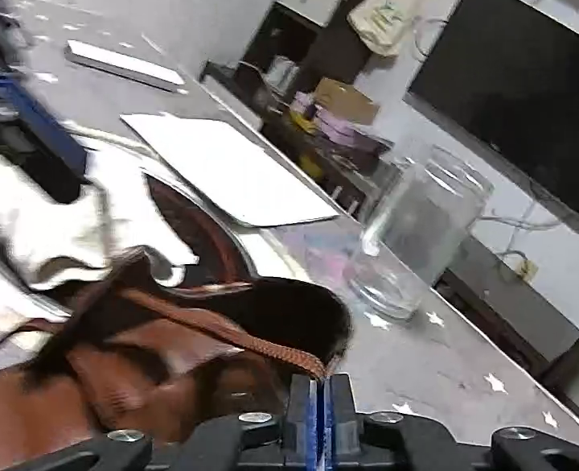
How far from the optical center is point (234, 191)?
561mm

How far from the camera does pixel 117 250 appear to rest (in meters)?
0.353

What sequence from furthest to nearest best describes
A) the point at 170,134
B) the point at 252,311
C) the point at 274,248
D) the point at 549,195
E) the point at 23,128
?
the point at 549,195 > the point at 170,134 > the point at 274,248 > the point at 252,311 > the point at 23,128

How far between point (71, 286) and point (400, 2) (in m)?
2.652

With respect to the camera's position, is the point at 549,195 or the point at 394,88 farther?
the point at 394,88

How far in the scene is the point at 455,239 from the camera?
51.7 centimetres

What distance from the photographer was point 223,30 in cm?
275.2

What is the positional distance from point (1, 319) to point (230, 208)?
0.272m

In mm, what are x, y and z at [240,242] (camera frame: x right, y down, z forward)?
(-40, 6, 488)

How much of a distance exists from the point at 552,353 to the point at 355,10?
1.739 metres

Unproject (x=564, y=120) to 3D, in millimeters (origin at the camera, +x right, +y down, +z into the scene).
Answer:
(1147, -486, 2284)

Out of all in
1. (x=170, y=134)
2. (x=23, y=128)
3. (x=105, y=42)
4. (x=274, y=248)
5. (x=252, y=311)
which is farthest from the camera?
(x=105, y=42)

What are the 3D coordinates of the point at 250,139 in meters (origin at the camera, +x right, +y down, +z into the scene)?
(-0.049, -0.118, 0.733)

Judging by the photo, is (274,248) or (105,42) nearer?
(274,248)

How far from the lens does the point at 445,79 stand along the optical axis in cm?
262.2

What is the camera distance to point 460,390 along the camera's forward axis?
1.487 feet

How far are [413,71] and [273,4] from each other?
766 millimetres

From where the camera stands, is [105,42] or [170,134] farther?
[105,42]

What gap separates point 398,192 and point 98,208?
0.893 ft

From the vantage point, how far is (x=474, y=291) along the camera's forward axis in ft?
6.631

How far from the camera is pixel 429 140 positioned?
8.916 feet

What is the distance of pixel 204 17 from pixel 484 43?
1282 mm

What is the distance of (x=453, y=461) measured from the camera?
0.083 metres
